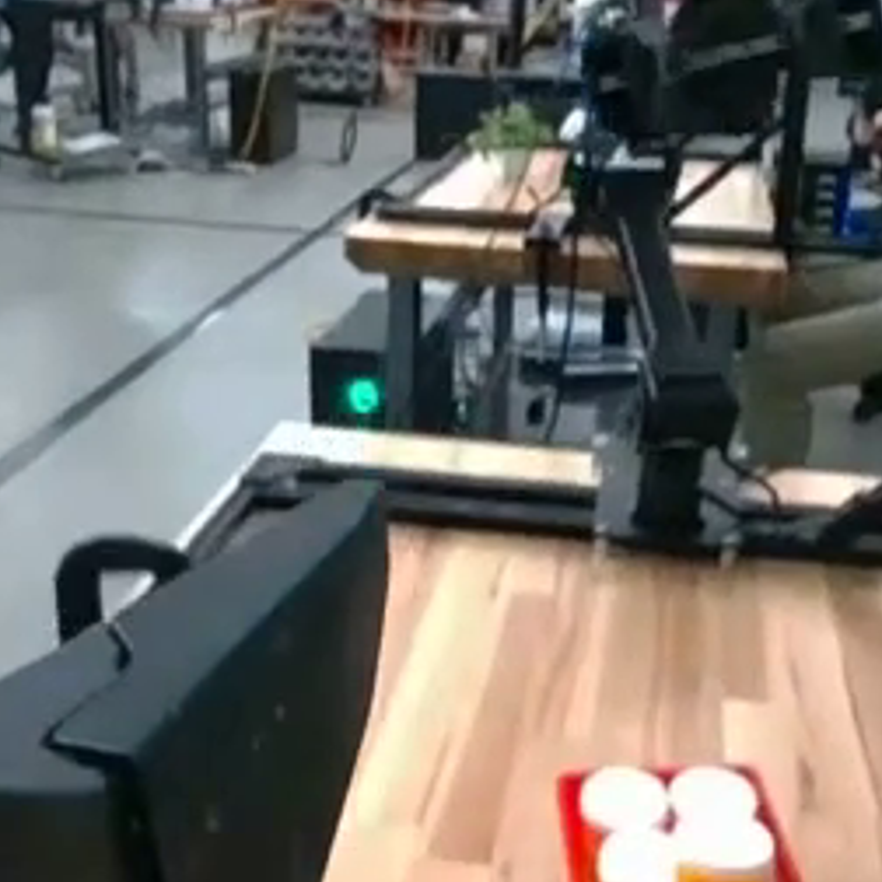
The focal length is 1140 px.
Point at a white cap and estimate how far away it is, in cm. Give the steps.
Pixel: (624, 796)
Edges: (579, 799), (666, 799)
Size in pixels = 666 − 579 = 87 px
Real size ≈ 4.6 cm
Depth = focal length × real size ÷ size in pixels = 1140 × 4.6 ÷ 87 = 60.3 cm
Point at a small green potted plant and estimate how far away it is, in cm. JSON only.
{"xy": [516, 134], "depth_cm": 257.6}
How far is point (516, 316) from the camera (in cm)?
320.4
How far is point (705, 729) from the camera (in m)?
0.752
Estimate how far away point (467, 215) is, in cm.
217.6
